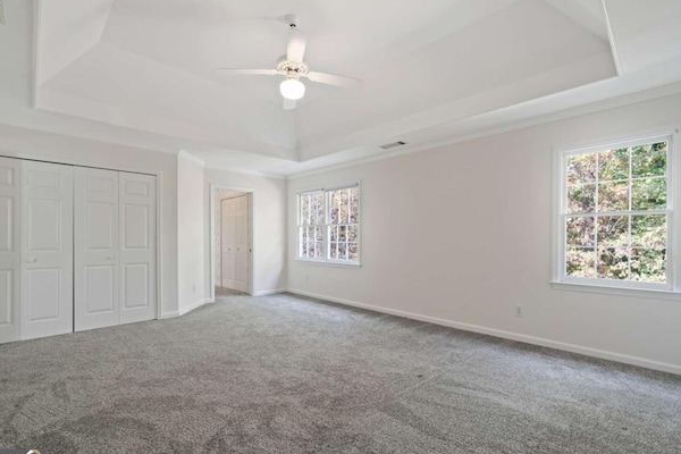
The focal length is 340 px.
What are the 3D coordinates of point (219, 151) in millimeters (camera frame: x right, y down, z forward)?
(-1779, -1106, 5043)

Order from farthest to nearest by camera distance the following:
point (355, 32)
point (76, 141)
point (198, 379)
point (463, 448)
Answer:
point (76, 141)
point (355, 32)
point (198, 379)
point (463, 448)

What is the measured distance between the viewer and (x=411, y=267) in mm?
5035

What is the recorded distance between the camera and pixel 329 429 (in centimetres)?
210

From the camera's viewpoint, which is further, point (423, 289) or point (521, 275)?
point (423, 289)

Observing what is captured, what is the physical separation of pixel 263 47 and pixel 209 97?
1211 mm

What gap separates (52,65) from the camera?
3.16 m

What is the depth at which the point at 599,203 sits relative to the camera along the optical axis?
137 inches

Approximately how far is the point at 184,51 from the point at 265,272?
423 centimetres

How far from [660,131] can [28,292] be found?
6637 mm

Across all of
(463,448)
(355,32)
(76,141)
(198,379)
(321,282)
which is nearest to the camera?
(463,448)

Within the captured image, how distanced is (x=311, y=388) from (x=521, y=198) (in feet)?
10.1

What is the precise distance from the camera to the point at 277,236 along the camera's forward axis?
7044 mm

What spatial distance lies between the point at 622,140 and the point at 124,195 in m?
5.72

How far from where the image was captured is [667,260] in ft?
10.1

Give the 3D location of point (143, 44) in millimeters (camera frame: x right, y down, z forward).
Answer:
(-2001, -1848, 3489)

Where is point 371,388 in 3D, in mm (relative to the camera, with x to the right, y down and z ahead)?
(243, 1267, 2673)

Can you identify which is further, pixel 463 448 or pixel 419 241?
pixel 419 241

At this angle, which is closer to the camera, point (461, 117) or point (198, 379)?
point (198, 379)

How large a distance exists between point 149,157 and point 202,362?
307 cm

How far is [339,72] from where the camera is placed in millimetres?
4089

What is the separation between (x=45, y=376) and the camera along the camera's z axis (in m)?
2.85

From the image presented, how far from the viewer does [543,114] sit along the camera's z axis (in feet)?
12.1
